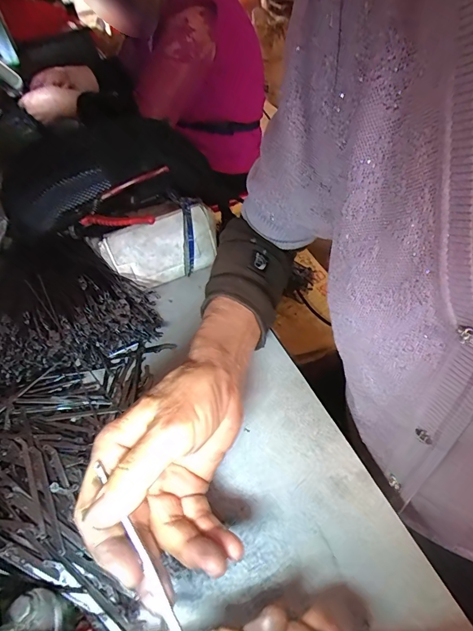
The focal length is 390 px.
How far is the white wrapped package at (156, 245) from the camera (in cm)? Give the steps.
Endpoints: (103, 259), (215, 219)
Real size ≈ 14.0 cm
Size in the image = √((215 − 103)² + (259 − 219)²) = 119 px
Distance from the camera = focal length × real size / size in the image = 390 × 14.0 / 119 = 45.9 cm
